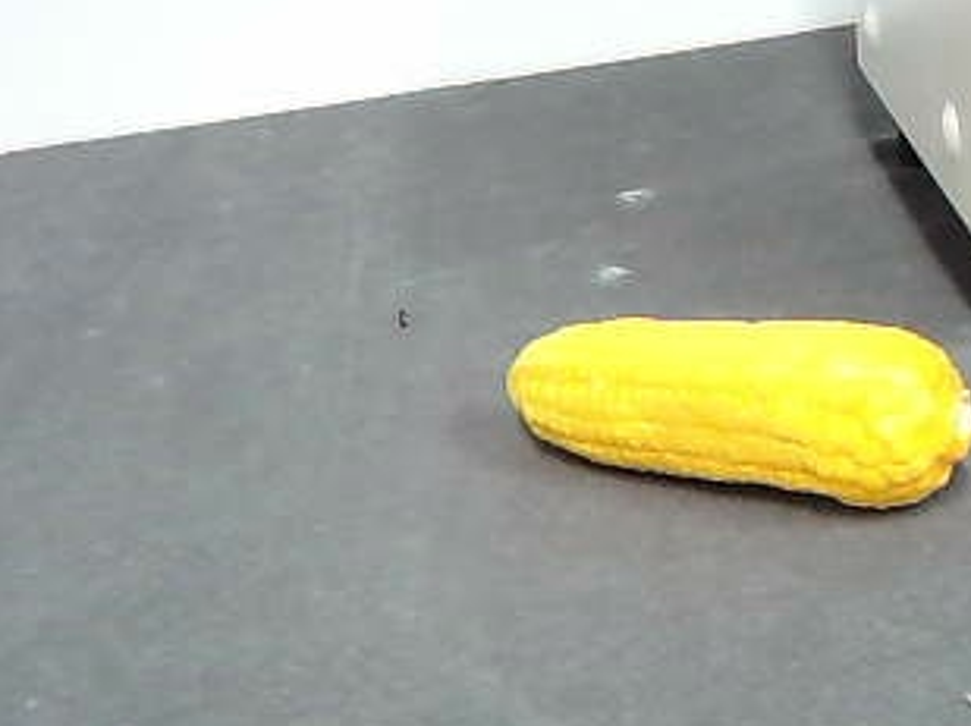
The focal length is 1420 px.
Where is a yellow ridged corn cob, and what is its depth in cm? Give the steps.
Position in the image: (853, 413)
Endpoints: (731, 478), (756, 323)
Span in the image = sqrt((756 - 731)**2 + (478 - 323)**2) = 157 px
Actual span ~ 4.0 cm
Distance = focal length * actual span / span in the image = 1420 * 4.0 / 157 = 36.2 cm
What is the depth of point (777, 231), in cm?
52.4
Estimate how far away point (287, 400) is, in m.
0.455
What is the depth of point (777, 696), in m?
0.309
